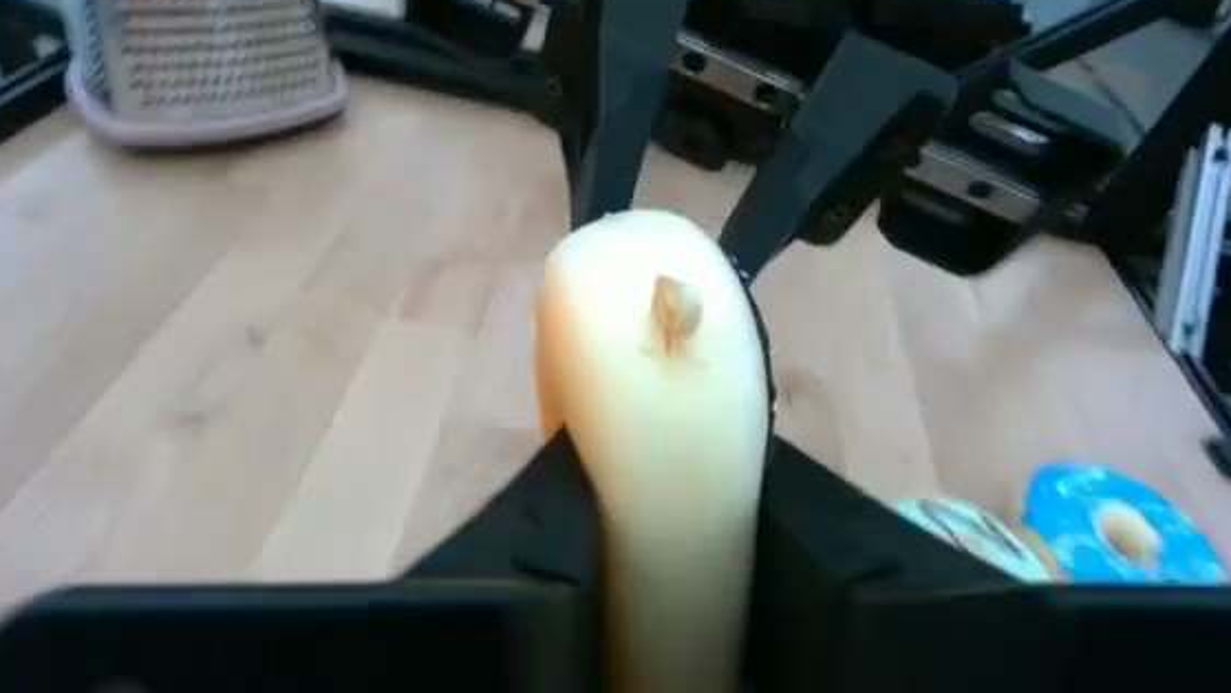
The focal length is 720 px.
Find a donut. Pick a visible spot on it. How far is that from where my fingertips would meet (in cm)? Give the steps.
Where the fingertips would meet: pixel (652, 428), depth: about 11.0 cm
Donut: pixel (1117, 535), depth: about 29.8 cm
Ahead = object depth - fingertip depth = 29.8 - 11.0 = 18.8 cm
Right of the fingertips: about 21.4 cm
Down from the fingertips: about 7.9 cm
Distance = sqrt(ahead^2 + right^2 + down^2) = sqrt(18.8^2 + 21.4^2 + 7.9^2) = 29.6 cm
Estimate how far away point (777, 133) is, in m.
0.19
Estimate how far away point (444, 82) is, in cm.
52.8
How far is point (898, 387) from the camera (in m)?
0.39
